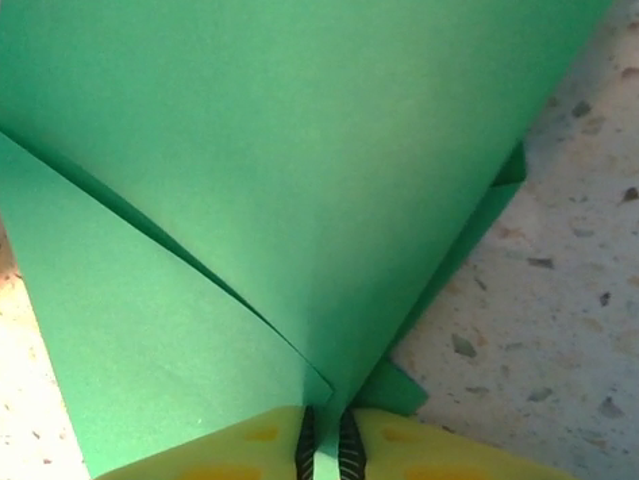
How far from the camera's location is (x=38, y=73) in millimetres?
101

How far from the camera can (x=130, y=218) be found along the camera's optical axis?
98 millimetres

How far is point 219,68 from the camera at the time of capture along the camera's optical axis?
0.084 metres

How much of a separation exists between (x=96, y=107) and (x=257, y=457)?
0.222ft

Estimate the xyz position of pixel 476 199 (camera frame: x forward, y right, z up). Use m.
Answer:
(0.074, 0.022, 0.006)

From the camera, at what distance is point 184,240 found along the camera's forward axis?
0.094 metres

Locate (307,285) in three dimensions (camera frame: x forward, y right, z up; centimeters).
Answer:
(8.6, -0.2, -0.7)

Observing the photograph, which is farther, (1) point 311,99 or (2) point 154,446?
(2) point 154,446

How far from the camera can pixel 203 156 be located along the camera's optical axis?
3.50 inches

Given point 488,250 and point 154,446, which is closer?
point 488,250

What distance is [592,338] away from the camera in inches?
2.86

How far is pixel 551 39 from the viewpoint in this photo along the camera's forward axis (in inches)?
2.56

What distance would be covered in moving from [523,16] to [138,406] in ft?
0.321

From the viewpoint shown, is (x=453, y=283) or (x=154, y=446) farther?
(x=154, y=446)

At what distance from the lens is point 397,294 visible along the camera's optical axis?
3.19 inches

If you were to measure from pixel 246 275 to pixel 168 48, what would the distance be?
0.131 ft

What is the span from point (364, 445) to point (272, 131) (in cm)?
4.8

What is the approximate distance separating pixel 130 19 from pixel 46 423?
0.105 metres

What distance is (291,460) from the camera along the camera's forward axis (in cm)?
6.9

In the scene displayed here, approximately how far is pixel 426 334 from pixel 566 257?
2.4 cm

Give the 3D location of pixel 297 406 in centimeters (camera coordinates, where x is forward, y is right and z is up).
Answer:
(8.7, -0.4, -2.7)
